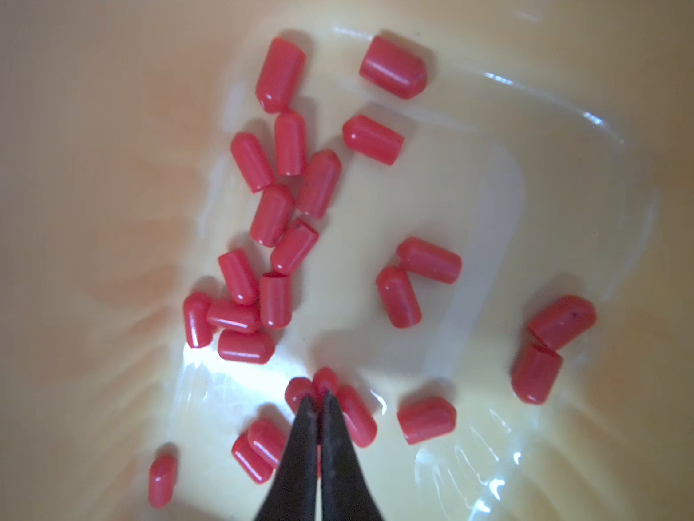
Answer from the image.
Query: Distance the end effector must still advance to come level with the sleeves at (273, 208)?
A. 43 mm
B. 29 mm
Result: B
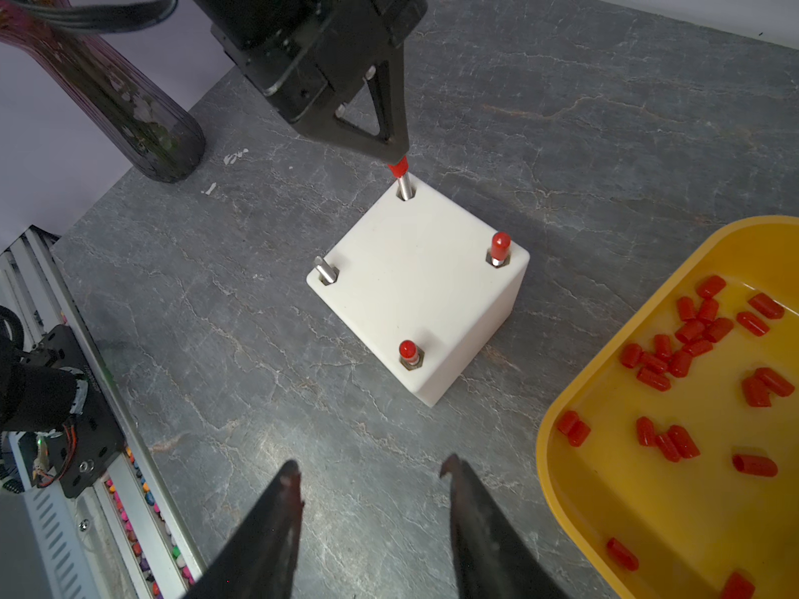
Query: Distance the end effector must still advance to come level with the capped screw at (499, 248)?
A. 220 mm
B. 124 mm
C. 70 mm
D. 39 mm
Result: B
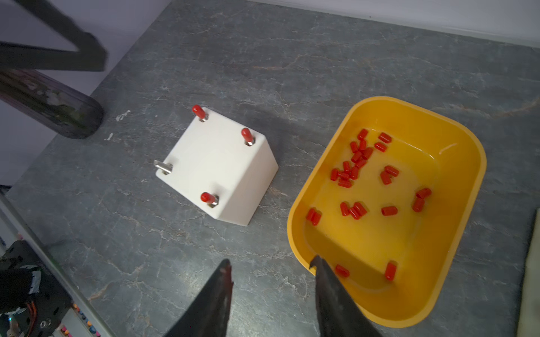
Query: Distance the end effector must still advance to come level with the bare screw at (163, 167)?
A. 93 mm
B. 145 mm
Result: B
